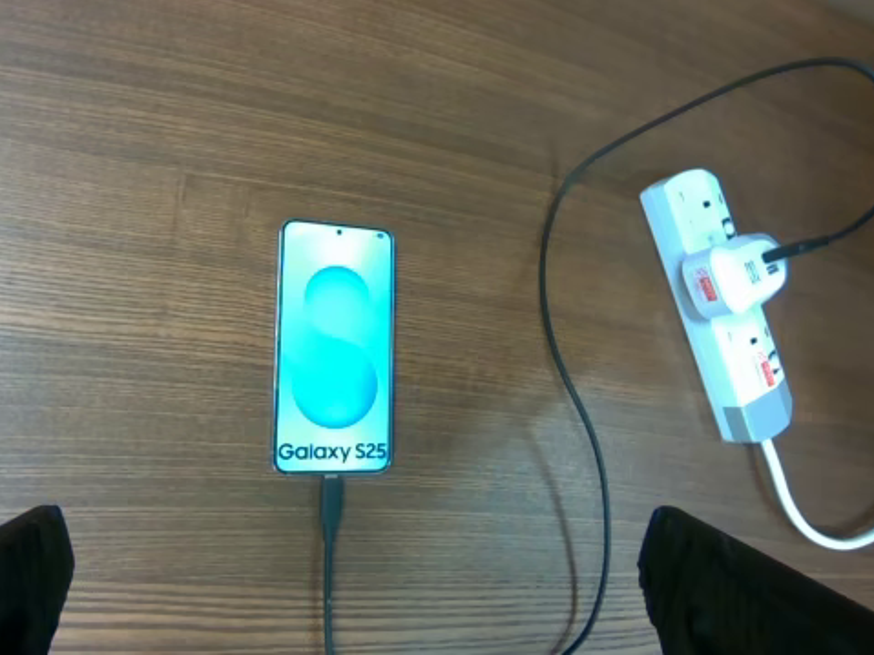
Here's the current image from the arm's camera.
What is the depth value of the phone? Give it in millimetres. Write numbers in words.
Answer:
three hundred forty-nine millimetres
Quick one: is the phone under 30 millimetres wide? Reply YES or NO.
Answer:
NO
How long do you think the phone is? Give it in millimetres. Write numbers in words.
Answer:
one hundred forty-five millimetres
